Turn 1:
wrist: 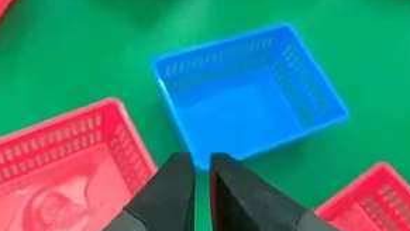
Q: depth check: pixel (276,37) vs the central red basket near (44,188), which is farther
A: Pixel (276,37) is deeper.
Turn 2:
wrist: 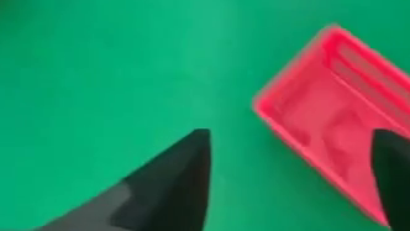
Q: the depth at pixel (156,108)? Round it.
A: About 40 cm.
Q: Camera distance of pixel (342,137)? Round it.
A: I'd say 37 cm.
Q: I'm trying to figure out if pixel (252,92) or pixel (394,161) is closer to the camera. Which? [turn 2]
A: Should be pixel (394,161).
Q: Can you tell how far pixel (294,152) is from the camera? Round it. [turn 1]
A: The depth is 46 cm.
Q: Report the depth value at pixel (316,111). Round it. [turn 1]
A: About 45 cm from the camera.
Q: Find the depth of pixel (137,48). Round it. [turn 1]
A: Estimated at 47 cm.
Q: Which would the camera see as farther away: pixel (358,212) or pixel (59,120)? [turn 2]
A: My answer is pixel (59,120).
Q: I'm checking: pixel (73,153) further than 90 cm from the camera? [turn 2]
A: no
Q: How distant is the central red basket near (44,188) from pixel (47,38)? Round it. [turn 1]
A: ~16 cm
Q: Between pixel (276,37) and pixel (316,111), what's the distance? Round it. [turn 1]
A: 8 cm
